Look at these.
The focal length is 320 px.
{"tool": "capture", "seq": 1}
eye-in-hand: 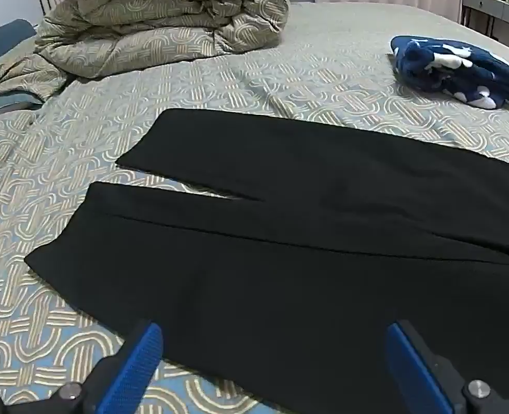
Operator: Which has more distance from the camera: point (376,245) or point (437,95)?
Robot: point (437,95)
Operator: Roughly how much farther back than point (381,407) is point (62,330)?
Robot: 7.8 cm
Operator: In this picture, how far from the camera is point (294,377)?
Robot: 19.6 cm
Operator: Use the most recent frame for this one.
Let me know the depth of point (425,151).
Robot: 37.1 cm
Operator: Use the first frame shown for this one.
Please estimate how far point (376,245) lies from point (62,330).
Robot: 30.3 cm
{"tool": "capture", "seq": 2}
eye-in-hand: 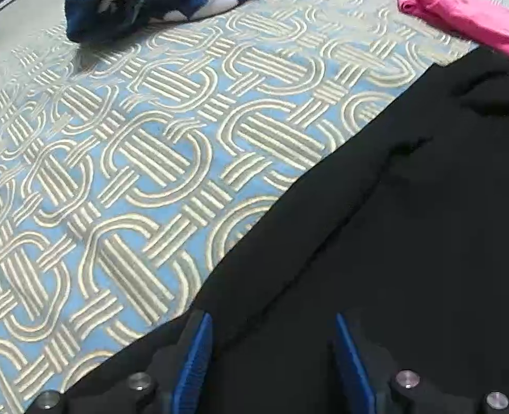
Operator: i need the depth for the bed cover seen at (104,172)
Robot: 21.4 cm
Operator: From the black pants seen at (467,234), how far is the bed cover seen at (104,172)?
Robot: 24.1 cm
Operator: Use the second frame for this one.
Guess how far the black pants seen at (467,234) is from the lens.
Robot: 15.2 cm
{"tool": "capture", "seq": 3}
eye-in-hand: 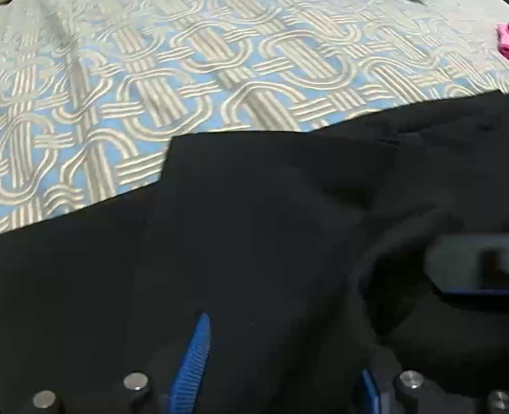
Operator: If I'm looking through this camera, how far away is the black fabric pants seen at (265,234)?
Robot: 15.9 cm
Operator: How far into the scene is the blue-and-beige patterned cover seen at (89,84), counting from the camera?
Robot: 24.1 cm
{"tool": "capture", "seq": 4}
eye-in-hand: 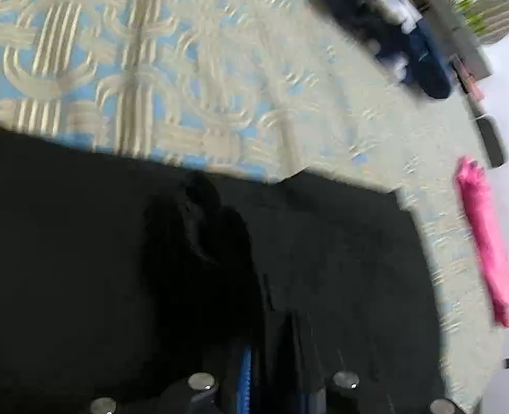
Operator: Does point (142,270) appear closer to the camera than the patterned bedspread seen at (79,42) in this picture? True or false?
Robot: true
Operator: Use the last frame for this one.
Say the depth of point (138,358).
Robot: 12.1 cm
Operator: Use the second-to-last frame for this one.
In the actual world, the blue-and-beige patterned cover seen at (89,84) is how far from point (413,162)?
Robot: 26.6 cm
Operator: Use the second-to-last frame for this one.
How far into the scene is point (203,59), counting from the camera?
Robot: 25.7 cm
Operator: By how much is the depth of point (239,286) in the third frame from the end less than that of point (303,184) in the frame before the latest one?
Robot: 3.2 cm
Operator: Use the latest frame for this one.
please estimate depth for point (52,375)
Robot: 9.8 cm
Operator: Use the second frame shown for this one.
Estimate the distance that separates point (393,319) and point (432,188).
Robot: 8.6 cm
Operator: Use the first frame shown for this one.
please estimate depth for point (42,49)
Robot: 70.3 cm
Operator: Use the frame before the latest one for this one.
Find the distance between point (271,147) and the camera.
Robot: 18.9 cm
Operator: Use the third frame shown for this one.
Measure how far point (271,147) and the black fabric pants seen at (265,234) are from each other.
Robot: 5.8 cm
